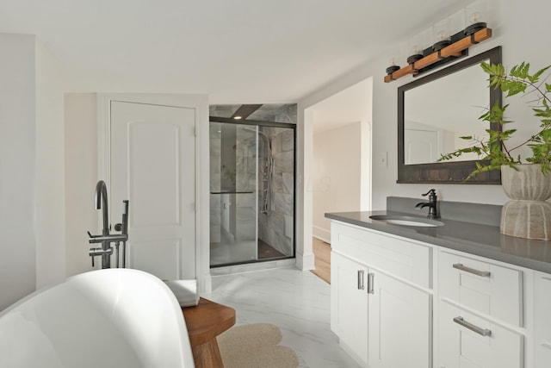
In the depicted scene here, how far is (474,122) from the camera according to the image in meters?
1.71

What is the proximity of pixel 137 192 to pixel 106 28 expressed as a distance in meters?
1.63

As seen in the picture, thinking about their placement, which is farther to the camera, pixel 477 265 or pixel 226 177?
pixel 226 177

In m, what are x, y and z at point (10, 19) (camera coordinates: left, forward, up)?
(1.31, 1.54, 0.82)

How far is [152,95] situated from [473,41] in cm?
265

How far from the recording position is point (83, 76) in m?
2.41

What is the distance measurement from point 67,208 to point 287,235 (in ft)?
8.56

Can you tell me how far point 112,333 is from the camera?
1433mm

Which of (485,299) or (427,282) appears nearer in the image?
(485,299)

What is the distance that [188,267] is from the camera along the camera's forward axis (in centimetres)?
319

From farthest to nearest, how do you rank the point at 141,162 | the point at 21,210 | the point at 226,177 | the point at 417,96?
the point at 226,177, the point at 141,162, the point at 417,96, the point at 21,210

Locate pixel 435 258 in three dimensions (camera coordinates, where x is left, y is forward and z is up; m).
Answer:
(-0.70, 1.37, -0.33)

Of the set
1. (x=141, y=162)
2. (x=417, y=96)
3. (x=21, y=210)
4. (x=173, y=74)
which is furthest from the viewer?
(x=141, y=162)

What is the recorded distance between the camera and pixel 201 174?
322cm

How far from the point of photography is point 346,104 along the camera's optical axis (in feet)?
12.0

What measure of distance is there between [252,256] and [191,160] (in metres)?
1.61

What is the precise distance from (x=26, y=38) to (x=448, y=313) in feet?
8.28

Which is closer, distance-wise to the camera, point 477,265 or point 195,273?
point 477,265

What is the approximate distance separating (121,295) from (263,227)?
2.74 metres

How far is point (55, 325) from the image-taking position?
1.30 m

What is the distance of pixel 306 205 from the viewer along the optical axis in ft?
13.2

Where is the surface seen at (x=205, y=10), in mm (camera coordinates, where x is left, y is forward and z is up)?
(354, 1572, 874)

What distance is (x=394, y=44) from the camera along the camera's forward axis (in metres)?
2.22
